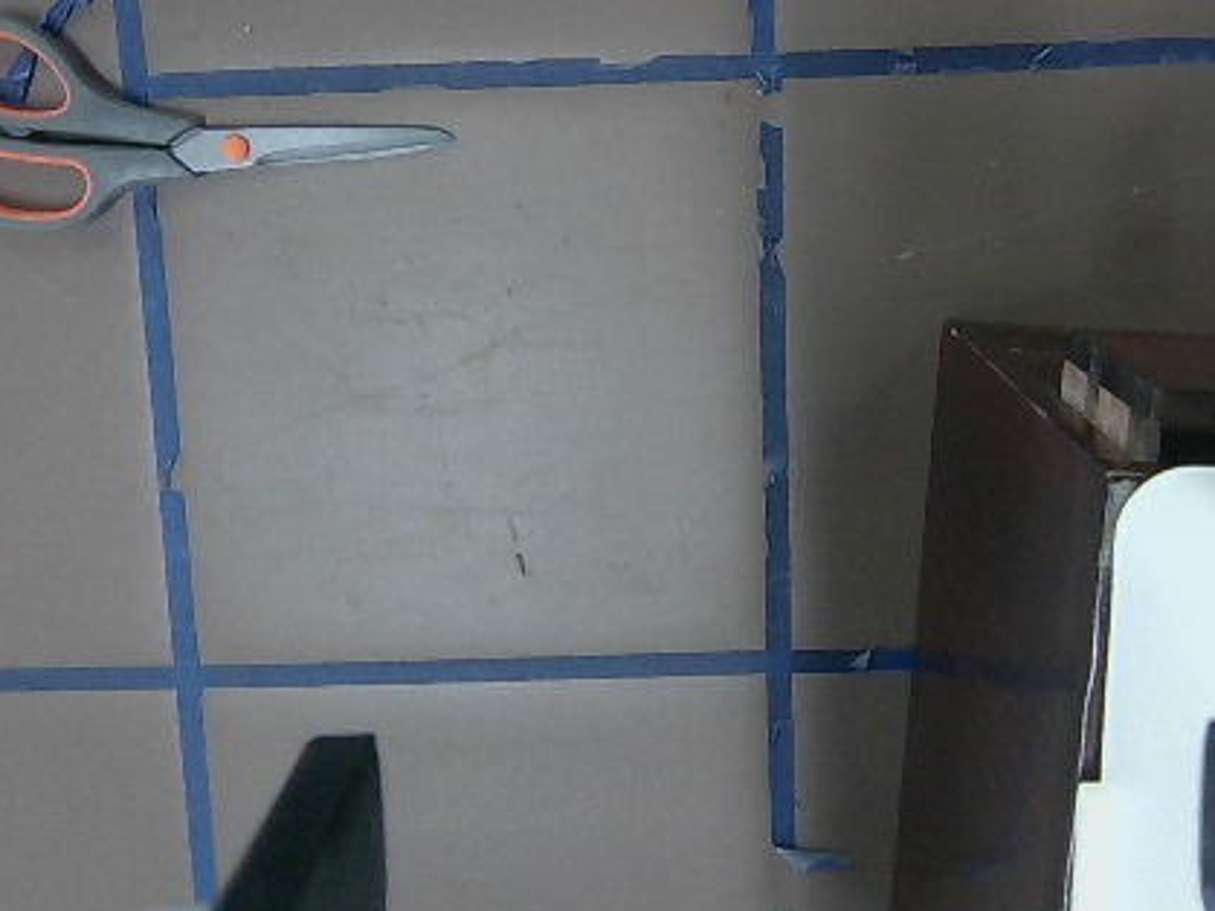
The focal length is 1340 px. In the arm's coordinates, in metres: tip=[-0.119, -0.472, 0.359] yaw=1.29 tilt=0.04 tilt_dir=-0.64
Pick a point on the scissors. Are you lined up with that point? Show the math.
Scissors: at (73, 149)
Spot straight below the gripper: (725, 293)
Gap right in the picture ≈ -0.247 m
Gap up in the picture ≈ 0.057 m
Picture right, in the arm's axes = (cos(yaw), sin(yaw)) = (cos(1.29), sin(1.29)) = (0.277, 0.961)
Picture up, in the arm's axes = (-sin(yaw), cos(yaw)) = (-0.961, 0.277)
Move = gap right × picture right + gap up × picture up = -0.247 × (0.277, 0.961) + 0.057 × (-0.961, 0.277) = (-0.123, -0.222) m
Target = tip + move = (-0.119, -0.472) + (-0.123, -0.222) = (-0.242, -0.694) m
Length of the move = √((-0.123)² + (-0.222)²) = 0.254 m
Lined up (within 0.02 m)? 0.254 ≥ 0.02, so no
